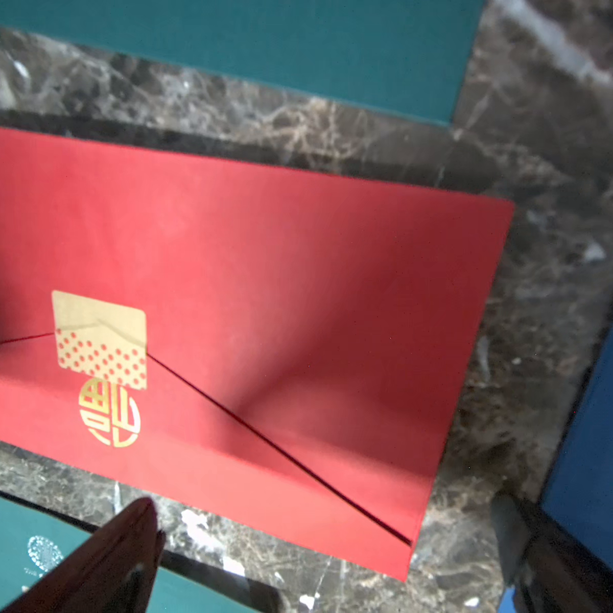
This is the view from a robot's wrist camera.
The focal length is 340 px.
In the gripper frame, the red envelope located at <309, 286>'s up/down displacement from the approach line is 5.4 centimeters up.
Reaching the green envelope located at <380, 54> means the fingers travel 1.1 centimeters right, 10.2 centimeters up and 2.9 centimeters forward.
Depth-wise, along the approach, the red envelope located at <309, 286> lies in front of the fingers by 2.0 centimeters.
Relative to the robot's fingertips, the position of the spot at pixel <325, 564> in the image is lower.
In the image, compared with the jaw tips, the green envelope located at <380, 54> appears higher.
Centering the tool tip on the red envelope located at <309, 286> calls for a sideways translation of 0.5 centimeters left.
